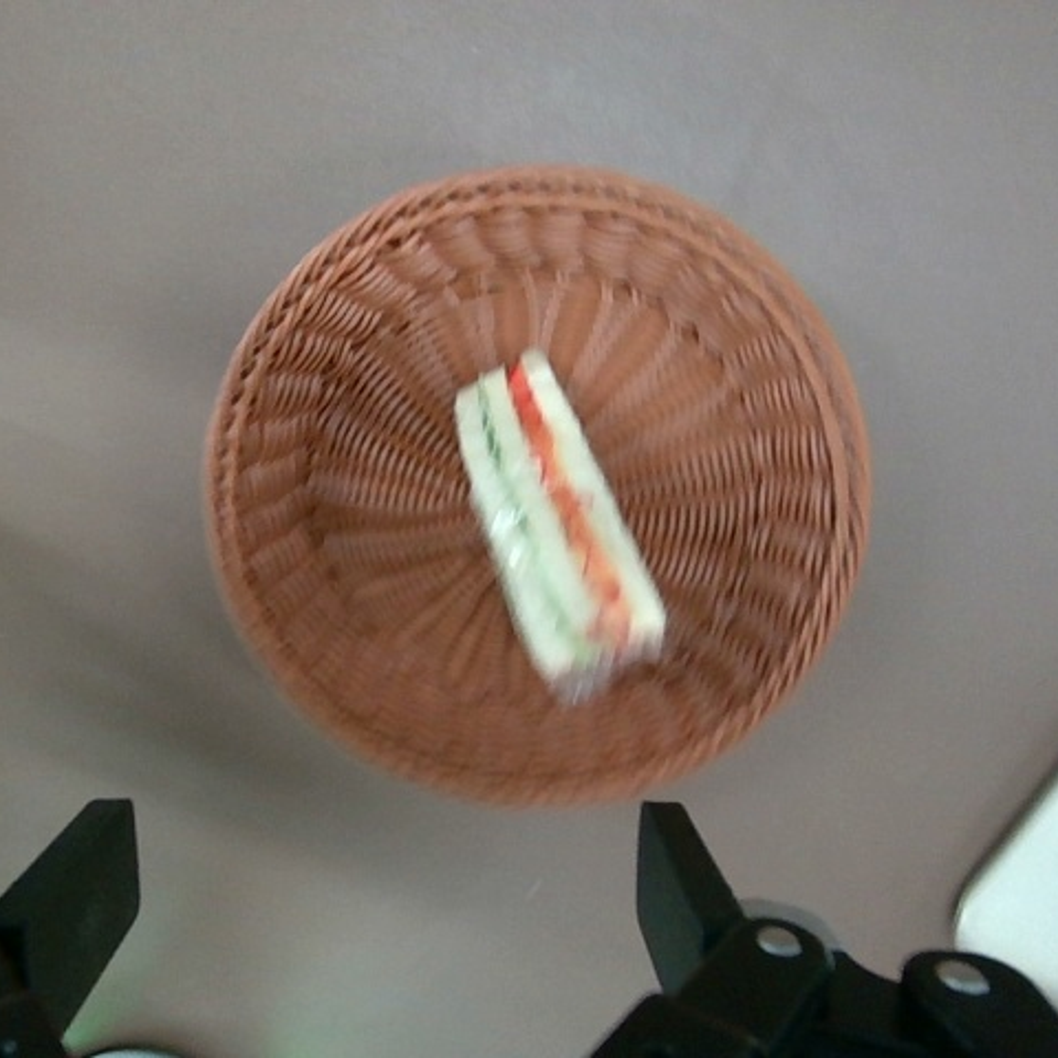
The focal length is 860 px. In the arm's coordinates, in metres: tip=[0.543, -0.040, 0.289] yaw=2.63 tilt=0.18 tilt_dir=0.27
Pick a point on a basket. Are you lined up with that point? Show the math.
Basket: at (327, 474)
Spot straight below the gripper: (487, 528)
Error right in the image ≈ -0.087 m
Error up in the image ≈ 0.004 m
Image right, in the arm's axes = (cos(yaw), sin(yaw)) = (cos(2.63), sin(2.63)) = (-0.872, 0.490)
Image up, in the arm's axes = (-sin(yaw), cos(yaw)) = (-0.490, -0.872)
Move = error right · image right + error up · image up = -0.087 · (-0.872, 0.490) + 0.004 · (-0.490, -0.872) = (0.074, -0.046) m
New position = tip + move = (0.543, -0.040) + (0.074, -0.046) = (0.617, -0.086) m
Distance to move = √(0.074² + (-0.046)²) = 0.087 m
Lined up (within 0.02 m)? 0.087 ≥ 0.02, so no
